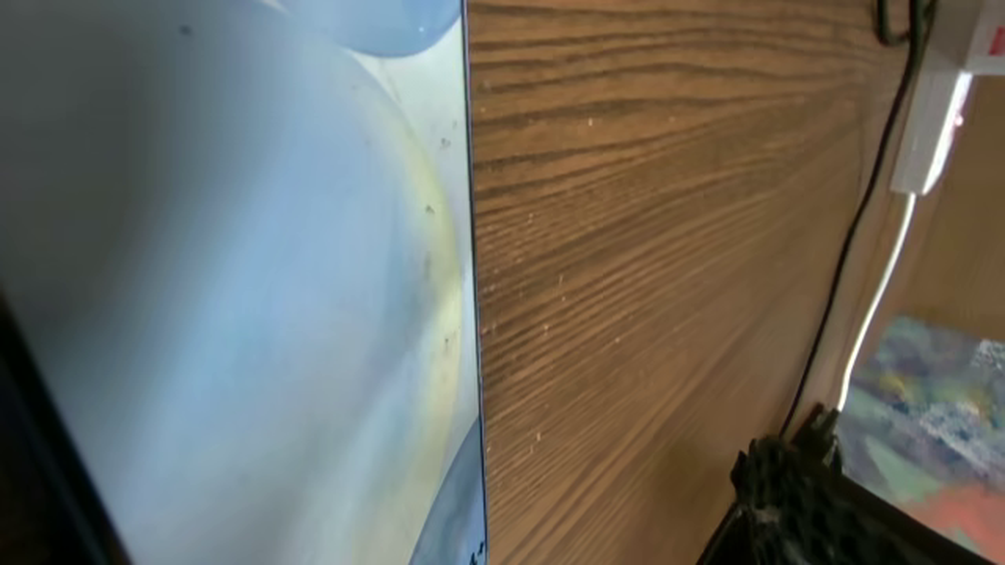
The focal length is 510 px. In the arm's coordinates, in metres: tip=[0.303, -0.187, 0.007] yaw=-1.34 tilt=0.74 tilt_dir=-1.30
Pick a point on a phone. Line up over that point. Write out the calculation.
Phone: at (239, 336)
Where the gripper would land: (422, 401)
Error right in the image ≈ -0.033 m
Error up in the image ≈ 0.030 m
Image right, in the arm's axes = (cos(yaw), sin(yaw)) = (cos(-1.34), sin(-1.34)) = (0.229, -0.973)
Image up, in the arm's axes = (-sin(yaw), cos(yaw)) = (0.973, 0.229)
Move = error right × image right + error up × image up = -0.033 × (0.229, -0.973) + 0.030 × (0.973, 0.229) = (0.022, 0.039) m
New position = tip + move = (0.303, -0.187) + (0.022, 0.039) = (0.325, -0.148) m
Length of the move = √(0.022² + 0.039²) = 0.045 m
Lined up before moving (within 0.02 m)? 0.045 ≥ 0.02, so no
